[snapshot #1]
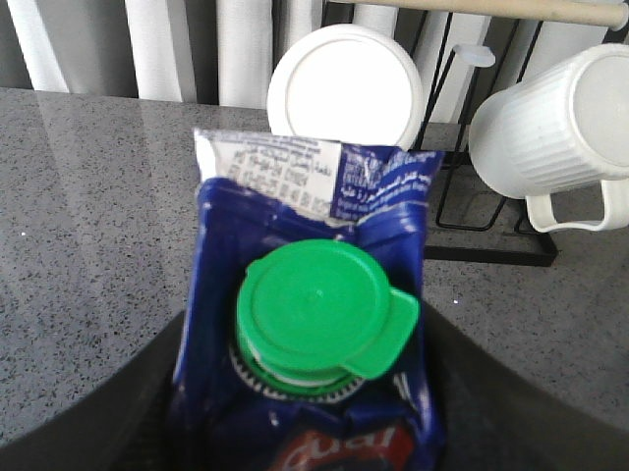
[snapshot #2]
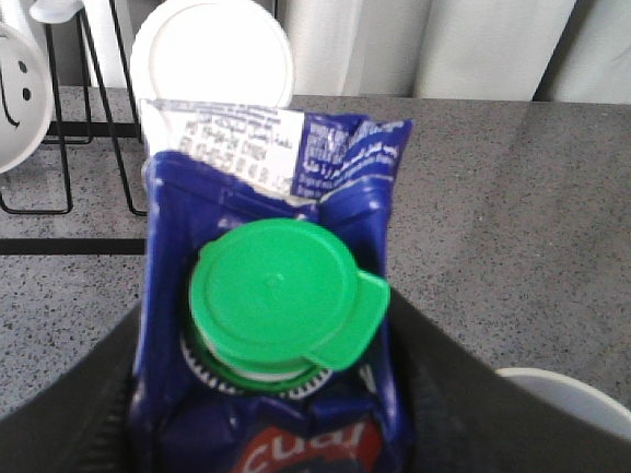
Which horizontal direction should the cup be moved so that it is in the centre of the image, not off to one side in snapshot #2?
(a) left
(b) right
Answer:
a
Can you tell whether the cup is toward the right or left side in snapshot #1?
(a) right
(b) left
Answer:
a
